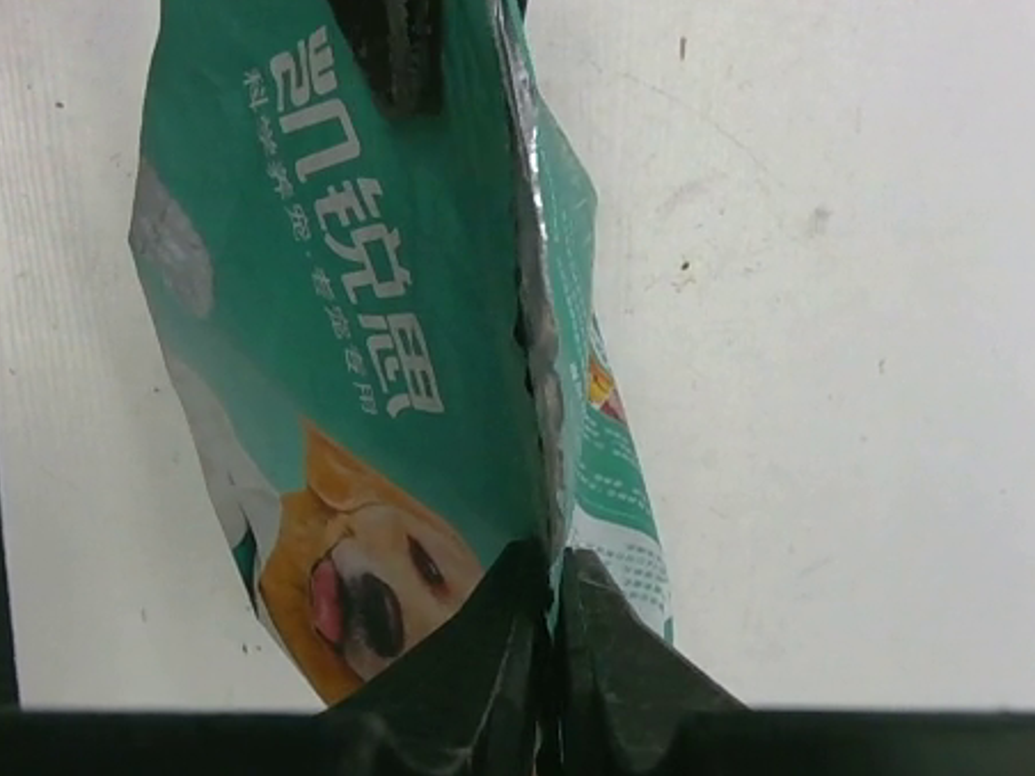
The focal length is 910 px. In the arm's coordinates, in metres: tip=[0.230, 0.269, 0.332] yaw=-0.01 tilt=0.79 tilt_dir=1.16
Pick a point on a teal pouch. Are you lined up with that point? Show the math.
Teal pouch: pixel (367, 282)
Going straight down, the gripper lands at: (318, 395)
Gap right in the image ≈ -0.024 m (as if seen from straight overhead; perspective puts the point's pixel right of the landing spot)
Gap up in the image ≈ 0.047 m
Image right, in the arm's axes = (cos(yaw), sin(yaw)) = (cos(-0.01), sin(-0.01)) = (1.000, -0.010)
Image up, in the arm's axes = (-sin(yaw), cos(yaw)) = (0.010, 1.000)
Move = gap right · image right + gap up · image up = -0.024 · (1.000, -0.010) + 0.047 · (0.010, 1.000) = (-0.024, 0.047) m
Goal = tip + move = (0.230, 0.269) + (-0.024, 0.047) = (0.206, 0.316) m
Length of the move = √((-0.024)² + 0.047²) = 0.053 m
Lined up (within 0.02 m)? 0.053 ≥ 0.02, so no
